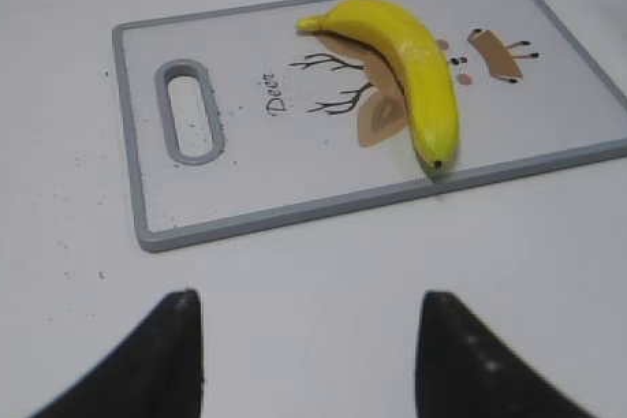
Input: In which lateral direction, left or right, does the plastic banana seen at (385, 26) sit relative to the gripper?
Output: Right.
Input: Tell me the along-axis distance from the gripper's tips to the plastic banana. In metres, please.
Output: About 0.396 m.
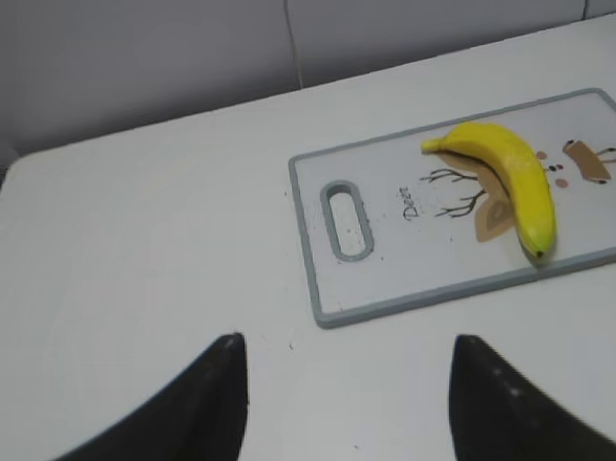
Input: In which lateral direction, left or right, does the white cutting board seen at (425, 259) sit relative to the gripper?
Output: Right.
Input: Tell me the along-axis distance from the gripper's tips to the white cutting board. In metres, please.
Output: About 0.314 m.
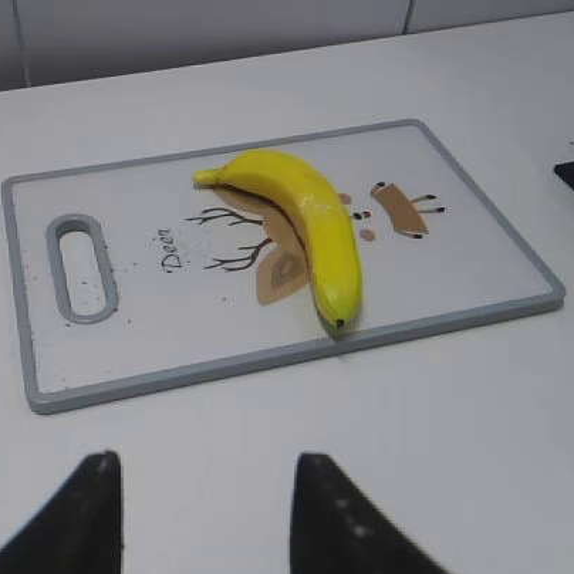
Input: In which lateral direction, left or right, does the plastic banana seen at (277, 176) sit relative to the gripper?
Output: Right.
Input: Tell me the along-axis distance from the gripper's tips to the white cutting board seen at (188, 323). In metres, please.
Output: About 0.314 m.
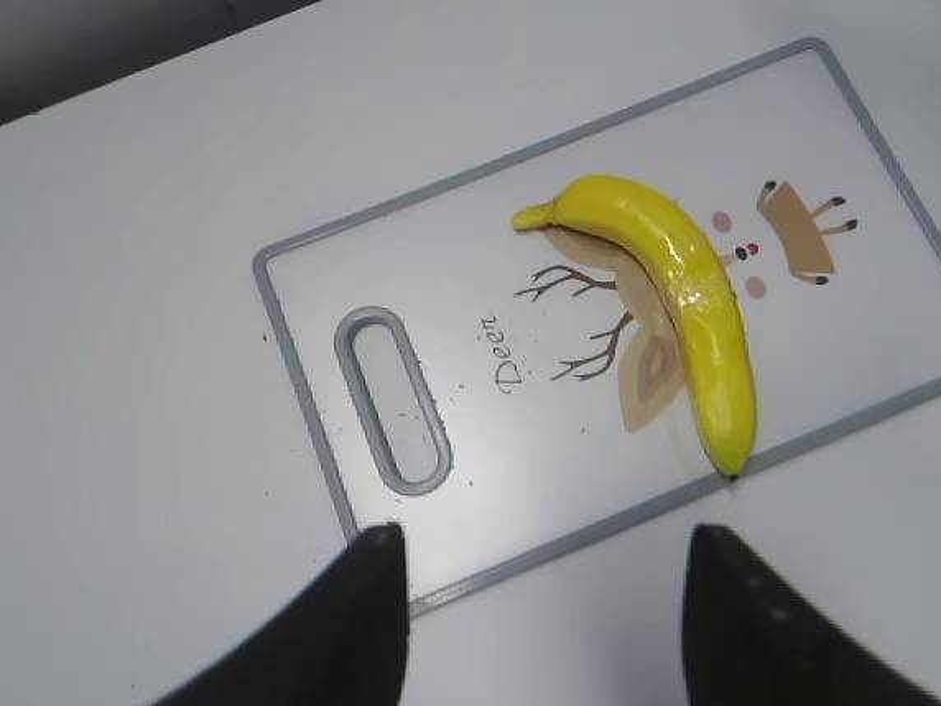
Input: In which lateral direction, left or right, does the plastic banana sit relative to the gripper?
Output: Right.
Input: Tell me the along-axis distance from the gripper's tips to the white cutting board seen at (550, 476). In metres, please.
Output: About 0.274 m.
